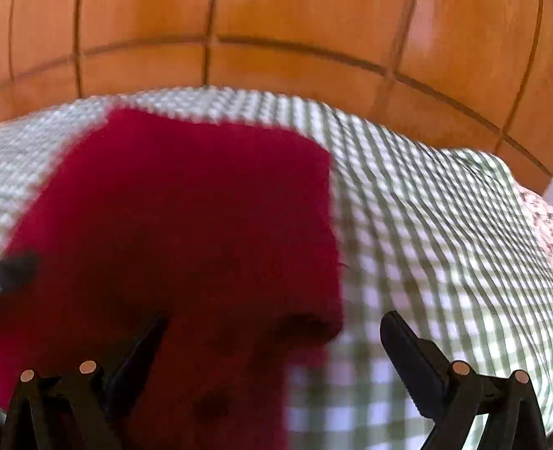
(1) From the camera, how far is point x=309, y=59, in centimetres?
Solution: 45 centimetres
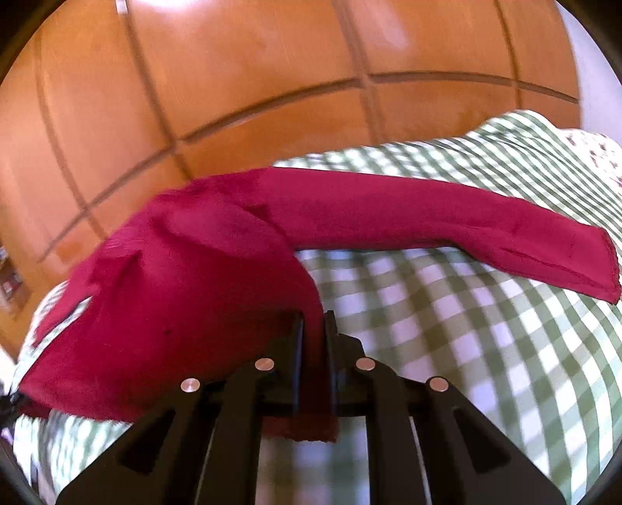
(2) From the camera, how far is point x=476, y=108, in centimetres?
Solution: 34 centimetres
